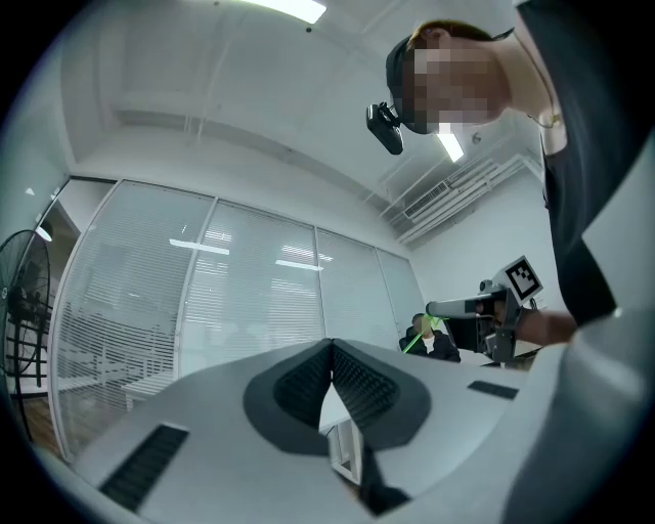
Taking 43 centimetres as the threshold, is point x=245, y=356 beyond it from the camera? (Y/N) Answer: Y
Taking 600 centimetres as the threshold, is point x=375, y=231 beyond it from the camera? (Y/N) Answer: N
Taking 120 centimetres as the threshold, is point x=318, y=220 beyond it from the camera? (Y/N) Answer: Y
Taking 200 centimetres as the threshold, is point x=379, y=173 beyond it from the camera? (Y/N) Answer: Y
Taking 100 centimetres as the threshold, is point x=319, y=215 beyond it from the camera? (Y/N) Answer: Y
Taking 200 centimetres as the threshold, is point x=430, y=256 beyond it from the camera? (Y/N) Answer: Y
